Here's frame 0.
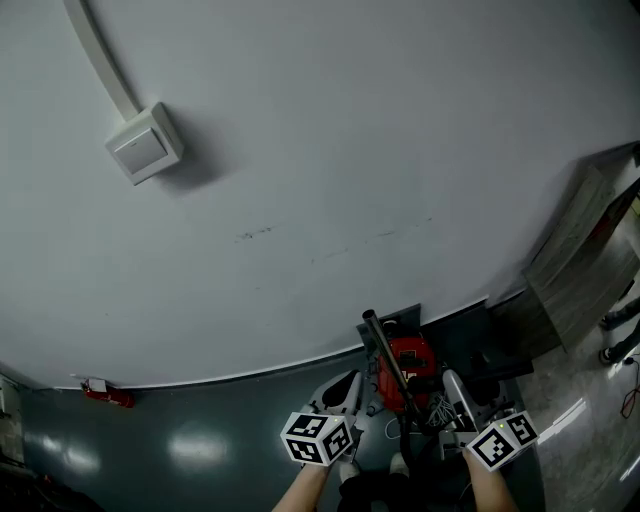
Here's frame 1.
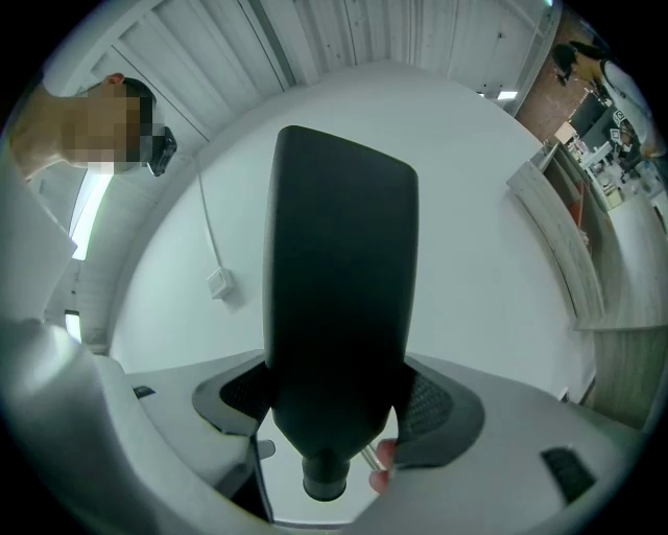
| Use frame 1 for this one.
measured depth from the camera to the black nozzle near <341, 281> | 72 mm |
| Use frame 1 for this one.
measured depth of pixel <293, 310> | 69 mm |
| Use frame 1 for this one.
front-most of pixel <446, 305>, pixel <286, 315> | pixel <286, 315> |
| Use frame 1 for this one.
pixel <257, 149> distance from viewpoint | 646 mm |
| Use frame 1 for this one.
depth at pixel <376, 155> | 71 mm |
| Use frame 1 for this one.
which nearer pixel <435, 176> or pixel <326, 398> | pixel <326, 398> |
